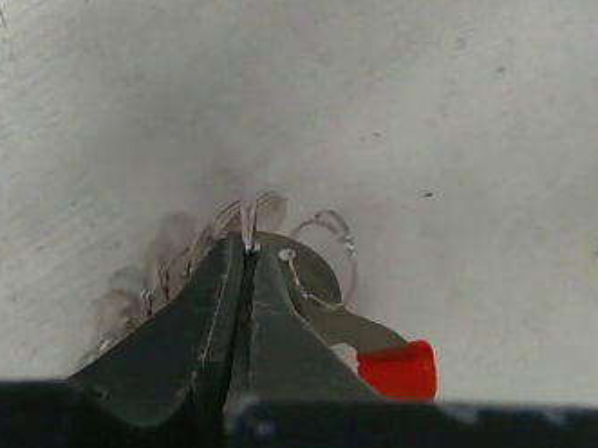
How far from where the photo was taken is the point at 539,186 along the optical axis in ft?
0.856

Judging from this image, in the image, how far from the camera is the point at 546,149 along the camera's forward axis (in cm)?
25.7

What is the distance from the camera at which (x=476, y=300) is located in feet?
0.874

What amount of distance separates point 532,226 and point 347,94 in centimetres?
8.9

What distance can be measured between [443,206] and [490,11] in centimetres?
6.8

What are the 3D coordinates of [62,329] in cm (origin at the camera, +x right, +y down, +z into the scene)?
(-7.5, 3.3, 22.4)

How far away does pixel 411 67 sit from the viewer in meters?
0.234

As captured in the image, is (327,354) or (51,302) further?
(51,302)

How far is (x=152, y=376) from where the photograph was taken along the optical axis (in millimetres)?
81

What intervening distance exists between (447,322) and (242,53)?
12.4cm

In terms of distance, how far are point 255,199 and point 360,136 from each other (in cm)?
4.1

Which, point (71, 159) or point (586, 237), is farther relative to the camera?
point (586, 237)

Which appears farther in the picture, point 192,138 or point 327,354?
point 192,138

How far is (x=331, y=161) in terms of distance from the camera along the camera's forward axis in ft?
0.770

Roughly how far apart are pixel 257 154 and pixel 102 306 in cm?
6.9

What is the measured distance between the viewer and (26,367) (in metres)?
0.224

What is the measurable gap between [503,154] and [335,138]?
0.208 ft

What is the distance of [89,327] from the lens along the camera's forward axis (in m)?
0.226

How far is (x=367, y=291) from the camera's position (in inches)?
9.93

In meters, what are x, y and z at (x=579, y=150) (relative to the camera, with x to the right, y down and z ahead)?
(0.102, -0.027, 0.261)

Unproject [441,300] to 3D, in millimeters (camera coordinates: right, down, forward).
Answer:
(52, 27, 262)

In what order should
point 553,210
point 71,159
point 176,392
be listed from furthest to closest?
1. point 553,210
2. point 71,159
3. point 176,392

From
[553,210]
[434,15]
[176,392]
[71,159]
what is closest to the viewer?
[176,392]
